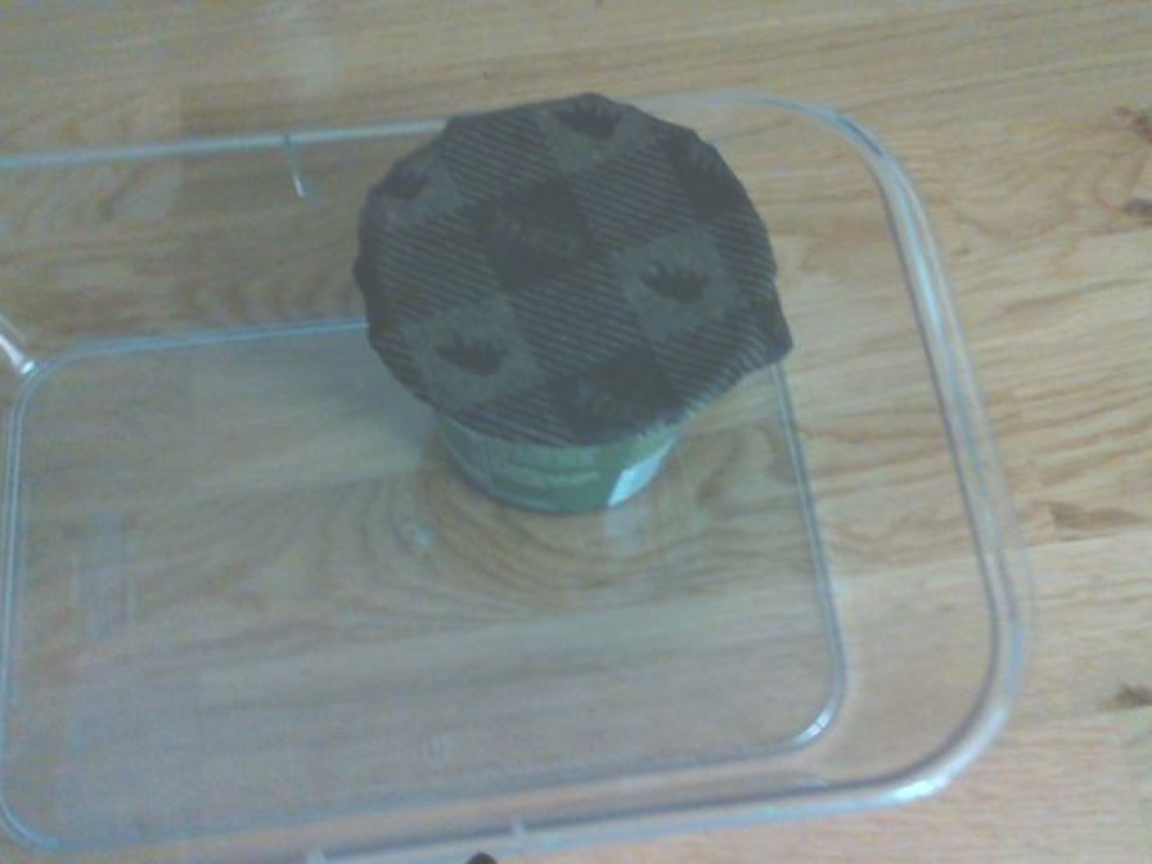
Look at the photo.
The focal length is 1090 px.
Carrying the cereal near column 567, row 270 to the container near column 974, row 540 means a horizontal move to the right in the frame.
Considering only the image's vertical axis, the way the cereal near column 567, row 270 lies from the container near column 974, row 540 is up.
